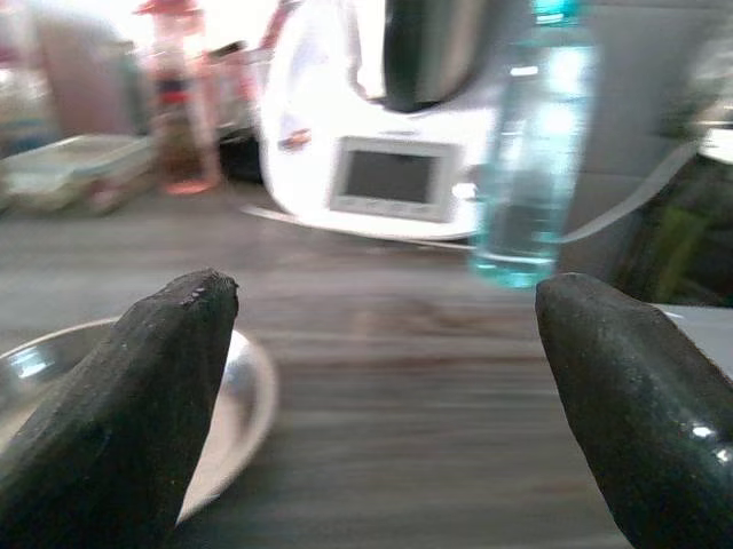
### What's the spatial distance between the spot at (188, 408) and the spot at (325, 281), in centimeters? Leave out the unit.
32.4

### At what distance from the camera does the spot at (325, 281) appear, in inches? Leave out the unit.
15.7

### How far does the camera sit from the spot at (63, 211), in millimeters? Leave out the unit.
515

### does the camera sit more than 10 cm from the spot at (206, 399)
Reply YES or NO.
NO.

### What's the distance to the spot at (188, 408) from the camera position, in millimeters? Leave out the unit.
74

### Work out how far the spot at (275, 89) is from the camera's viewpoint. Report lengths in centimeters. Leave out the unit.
50.9

